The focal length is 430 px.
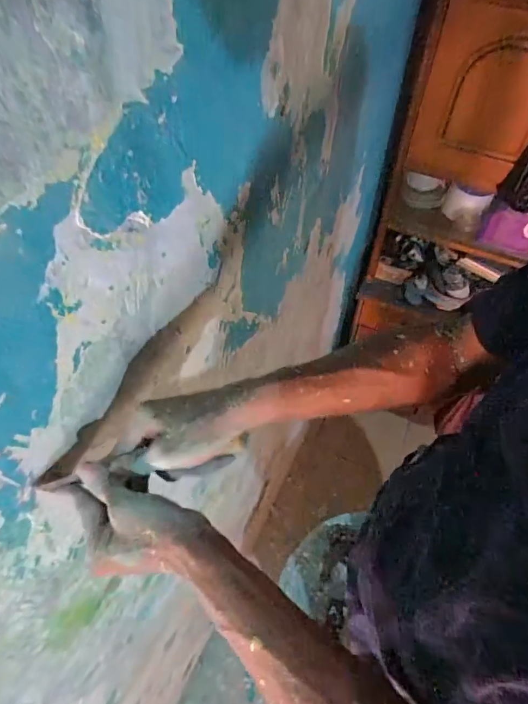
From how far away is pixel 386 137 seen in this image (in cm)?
113.6

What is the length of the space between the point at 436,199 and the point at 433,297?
0.341 meters

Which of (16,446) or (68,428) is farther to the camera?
(68,428)

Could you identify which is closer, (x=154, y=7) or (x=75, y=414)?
(x=154, y=7)

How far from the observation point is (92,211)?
1.009 ft

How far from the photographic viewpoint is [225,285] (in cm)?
58.7

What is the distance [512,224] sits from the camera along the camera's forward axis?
4.546ft

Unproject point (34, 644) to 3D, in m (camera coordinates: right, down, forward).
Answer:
(-0.245, 0.314, 0.492)

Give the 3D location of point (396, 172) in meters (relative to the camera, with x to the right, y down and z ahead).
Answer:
(0.414, -0.563, 1.300)

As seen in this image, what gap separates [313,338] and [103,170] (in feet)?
4.824

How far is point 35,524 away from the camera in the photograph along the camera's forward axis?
398 millimetres

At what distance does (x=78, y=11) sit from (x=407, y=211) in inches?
55.56

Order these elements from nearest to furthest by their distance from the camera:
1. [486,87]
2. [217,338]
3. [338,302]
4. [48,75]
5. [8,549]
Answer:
1. [48,75]
2. [8,549]
3. [217,338]
4. [486,87]
5. [338,302]

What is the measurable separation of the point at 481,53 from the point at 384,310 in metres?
0.891

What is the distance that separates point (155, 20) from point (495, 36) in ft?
3.454

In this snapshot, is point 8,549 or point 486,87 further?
point 486,87

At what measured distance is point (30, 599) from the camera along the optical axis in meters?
0.441

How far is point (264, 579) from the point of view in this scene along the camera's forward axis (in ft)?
1.149

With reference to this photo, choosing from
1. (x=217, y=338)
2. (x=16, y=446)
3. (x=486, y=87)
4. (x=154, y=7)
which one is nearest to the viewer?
(x=154, y=7)

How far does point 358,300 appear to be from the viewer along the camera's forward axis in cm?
166.8

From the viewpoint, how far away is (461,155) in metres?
1.258

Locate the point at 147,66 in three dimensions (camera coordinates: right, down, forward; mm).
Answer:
(-81, -201, 300)

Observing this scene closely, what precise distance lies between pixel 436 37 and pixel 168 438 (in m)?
1.108
